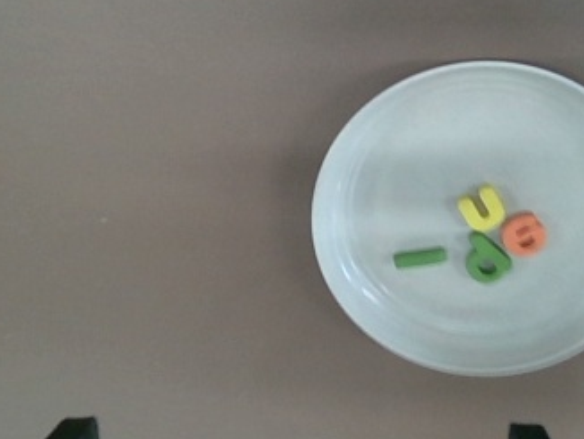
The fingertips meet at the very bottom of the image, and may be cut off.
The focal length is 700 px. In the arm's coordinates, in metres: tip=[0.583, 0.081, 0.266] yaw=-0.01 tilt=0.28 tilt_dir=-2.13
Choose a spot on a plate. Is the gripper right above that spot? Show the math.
Plate: pixel (566, 163)
Going straight down, the gripper lands at: (399, 130)
Error right in the image ~ 0.097 m
Error up in the image ~ -0.017 m
Image right, in the arm's axes = (cos(yaw), sin(yaw)) = (cos(-0.01), sin(-0.01)) = (1.000, -0.010)
Image up, in the arm's axes = (-sin(yaw), cos(yaw)) = (0.010, 1.000)
Move = error right * image right + error up * image up = 0.097 * (1.000, -0.010) + (-0.017) * (0.010, 1.000) = (0.097, -0.018) m
Goal = tip + move = (0.583, 0.081) + (0.097, -0.018) = (0.680, 0.063) m
Length of the move = sqrt(0.097**2 + (-0.018)**2) = 0.099 m
Lined up (within 0.02 m)? 0.099 >= 0.02, so no
